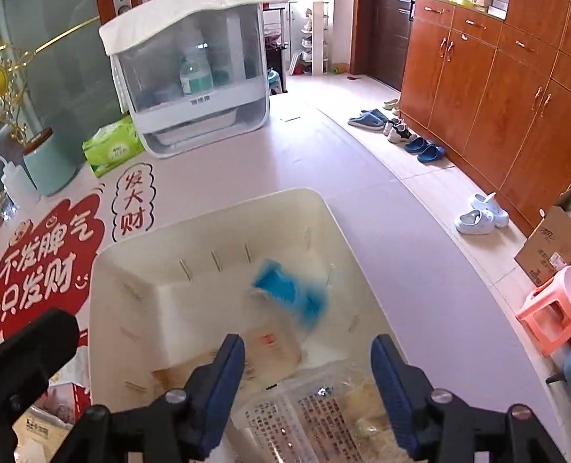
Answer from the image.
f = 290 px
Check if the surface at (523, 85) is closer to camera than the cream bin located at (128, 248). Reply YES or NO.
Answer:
NO
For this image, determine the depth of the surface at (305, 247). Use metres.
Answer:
Close to 0.322 metres.
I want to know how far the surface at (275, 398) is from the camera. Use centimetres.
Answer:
The surface at (275, 398) sits about 19.2 centimetres away.
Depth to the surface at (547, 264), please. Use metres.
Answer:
Its depth is about 0.896 metres.
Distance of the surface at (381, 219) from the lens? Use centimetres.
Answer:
That's 35.8 centimetres.
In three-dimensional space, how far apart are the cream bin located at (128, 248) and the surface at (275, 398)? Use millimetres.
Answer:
approx 196 millimetres
